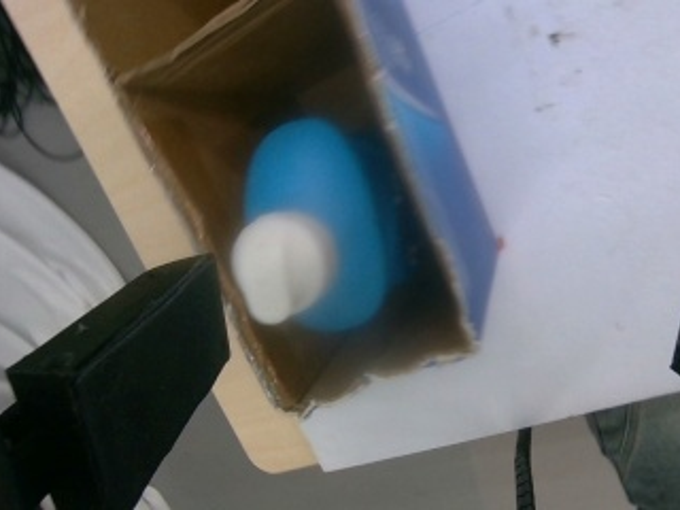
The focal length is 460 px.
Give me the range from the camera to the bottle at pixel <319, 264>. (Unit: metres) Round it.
approx. 0.15 m
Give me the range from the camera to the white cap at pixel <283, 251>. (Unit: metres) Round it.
approx. 0.14 m
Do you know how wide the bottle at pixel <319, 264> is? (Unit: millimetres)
approx. 61 mm
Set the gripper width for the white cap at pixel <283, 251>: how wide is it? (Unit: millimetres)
approx. 32 mm
